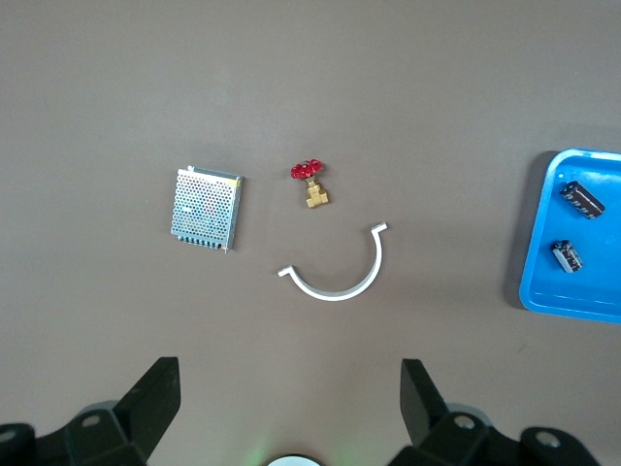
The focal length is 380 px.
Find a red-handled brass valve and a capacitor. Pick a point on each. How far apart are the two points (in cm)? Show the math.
Red-handled brass valve: at (305, 170), depth ≈ 58.8 cm
Capacitor: at (576, 194), depth ≈ 57.0 cm
Offset across the image ≈ 41.8 cm
Depth offset = 58.8 − 57.0 = 1.8 cm
Total distance = √(offset across the image² + depth offset²) = √(41.8² + 1.8²) = 41.8 cm
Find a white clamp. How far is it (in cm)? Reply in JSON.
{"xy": [322, 295], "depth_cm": 64.5}
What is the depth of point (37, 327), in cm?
72.2
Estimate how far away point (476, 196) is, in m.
0.615
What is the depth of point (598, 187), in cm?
59.5
